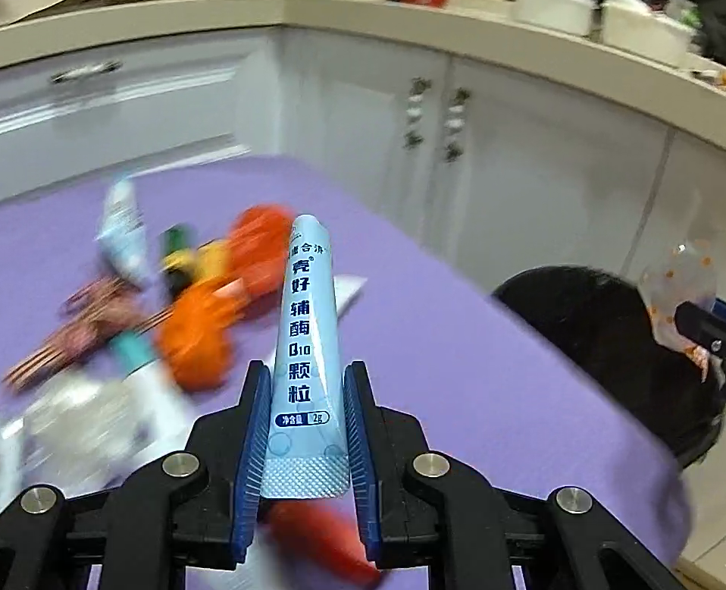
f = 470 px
### What is the true 3D distance from the spot at 20,136 to the spot at 18,120 in inches? Answer in a sentence.
Going straight from the spot at 20,136 to the spot at 18,120 covers 1.1 in.

### What's the depth of the spot at 680,240 in this frame in inches? Answer in a sentence.
The photo places the spot at 680,240 at a depth of 20.0 in.

### Has the spot at 193,337 got more than 20 in of space between it and the camera?
no

### Say how far the spot at 193,337 is from the spot at 308,547. Give it in inches. Answer in a sentence.
The straight-line distance between the spot at 193,337 and the spot at 308,547 is 4.4 in.

### Roughly how far is the spot at 413,336 from the spot at 680,240 in the actual scene in inches? Answer in a sentence.
The direct distance between the spot at 413,336 and the spot at 680,240 works out to 17.9 in.

